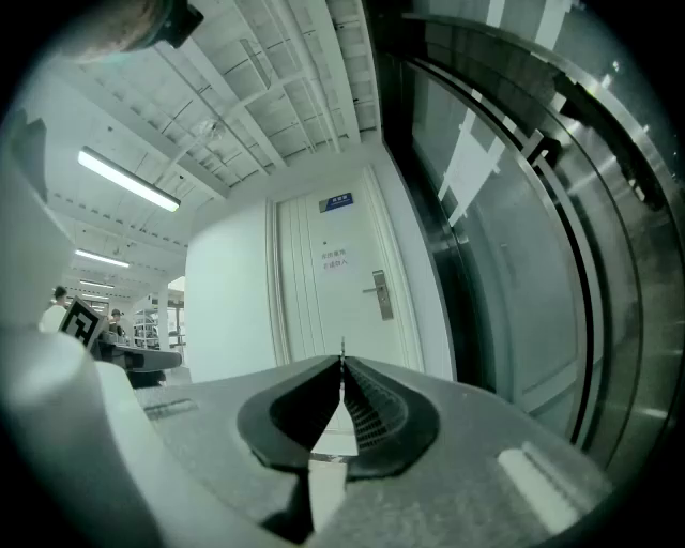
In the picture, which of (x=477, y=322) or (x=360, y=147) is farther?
(x=360, y=147)

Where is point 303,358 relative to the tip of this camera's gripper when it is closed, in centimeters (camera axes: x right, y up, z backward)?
(-29.2, -58.3, -101.0)

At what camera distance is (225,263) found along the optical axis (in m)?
1.46

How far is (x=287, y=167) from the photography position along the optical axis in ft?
4.96

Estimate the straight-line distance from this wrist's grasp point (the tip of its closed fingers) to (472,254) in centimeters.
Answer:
88.8

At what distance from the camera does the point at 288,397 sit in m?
0.06

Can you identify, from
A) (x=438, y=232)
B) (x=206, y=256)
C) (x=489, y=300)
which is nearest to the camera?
(x=489, y=300)

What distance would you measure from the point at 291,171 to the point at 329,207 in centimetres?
67.3

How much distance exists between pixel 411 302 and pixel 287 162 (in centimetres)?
184.9

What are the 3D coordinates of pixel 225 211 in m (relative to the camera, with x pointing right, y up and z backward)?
(-1.441, 0.758, -1.652)

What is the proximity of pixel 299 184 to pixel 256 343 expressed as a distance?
1.47 meters

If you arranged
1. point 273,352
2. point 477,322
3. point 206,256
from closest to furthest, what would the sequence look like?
point 477,322 < point 273,352 < point 206,256

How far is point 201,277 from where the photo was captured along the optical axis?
153.9cm

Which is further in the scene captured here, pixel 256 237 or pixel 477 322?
pixel 256 237

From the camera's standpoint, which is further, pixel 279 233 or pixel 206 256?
pixel 206 256

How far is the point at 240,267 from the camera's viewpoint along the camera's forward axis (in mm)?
1384

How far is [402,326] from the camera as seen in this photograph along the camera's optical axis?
948 millimetres

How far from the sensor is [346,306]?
1.11 m

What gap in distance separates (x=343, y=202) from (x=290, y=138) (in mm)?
978

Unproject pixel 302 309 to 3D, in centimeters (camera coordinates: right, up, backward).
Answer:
(-31.0, -27.7, -119.1)

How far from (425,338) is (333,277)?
74.2cm

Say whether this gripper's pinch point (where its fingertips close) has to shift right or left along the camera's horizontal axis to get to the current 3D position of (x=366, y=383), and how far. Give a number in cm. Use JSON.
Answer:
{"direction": "right", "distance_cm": 1.9}

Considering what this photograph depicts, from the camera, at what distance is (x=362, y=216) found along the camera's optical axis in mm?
1204

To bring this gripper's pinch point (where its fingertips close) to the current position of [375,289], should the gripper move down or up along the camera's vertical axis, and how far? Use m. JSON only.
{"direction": "down", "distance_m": 0.057}

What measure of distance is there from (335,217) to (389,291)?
0.71 meters

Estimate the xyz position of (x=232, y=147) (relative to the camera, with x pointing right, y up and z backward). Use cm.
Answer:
(-117.3, 134.2, -125.6)

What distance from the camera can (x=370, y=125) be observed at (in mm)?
1318
